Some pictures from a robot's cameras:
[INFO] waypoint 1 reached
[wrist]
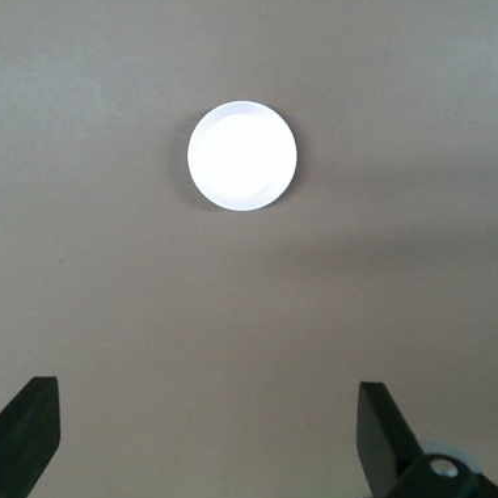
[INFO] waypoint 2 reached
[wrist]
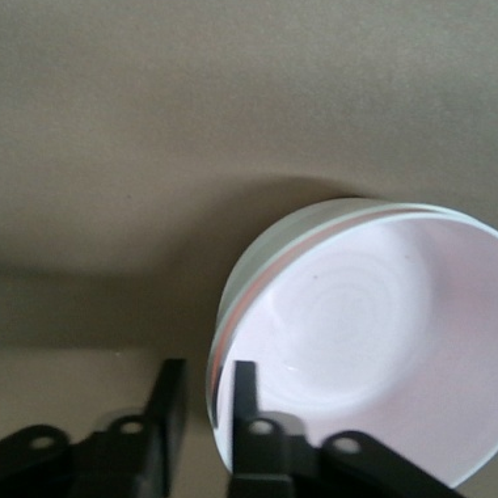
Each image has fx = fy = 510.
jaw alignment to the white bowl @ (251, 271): 0.013 meters right / 0.045 meters up
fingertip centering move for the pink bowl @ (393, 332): 0.071 meters right / 0.014 meters up
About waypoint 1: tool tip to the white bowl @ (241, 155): 0.443 meters
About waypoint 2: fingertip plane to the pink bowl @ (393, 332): 0.040 meters
